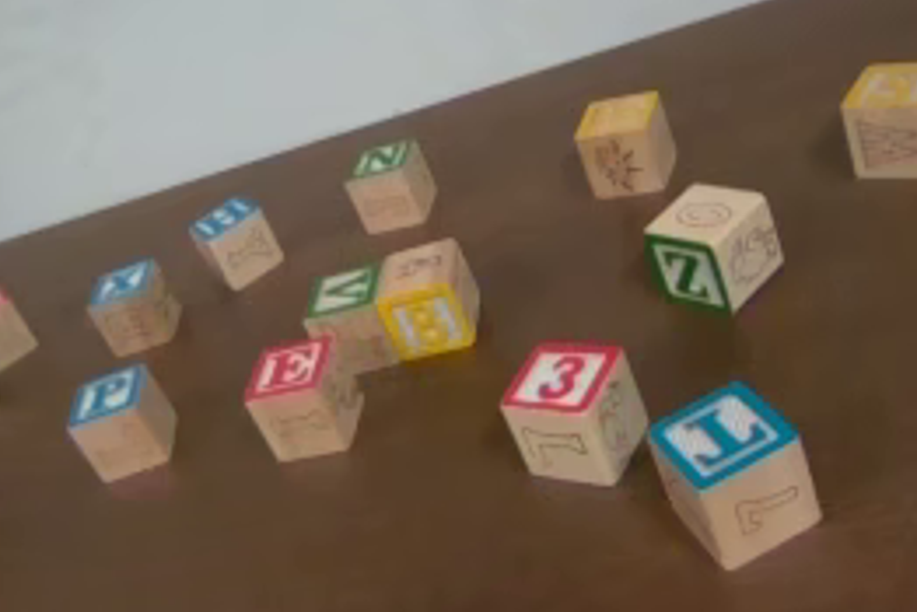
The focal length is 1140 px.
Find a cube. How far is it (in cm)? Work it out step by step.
Pixel: (729, 445)
Endpoints: (700, 403), (776, 545)
Apparent size = sqrt((776 - 700)**2 + (545 - 403)**2) = 161 px
Physical size ~ 4.1 cm
Depth = focal length * physical size / apparent size = 1140 * 4.1 / 161 = 29.0 cm
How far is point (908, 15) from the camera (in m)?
0.507
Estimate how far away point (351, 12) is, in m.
0.624
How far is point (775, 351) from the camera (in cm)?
36.3
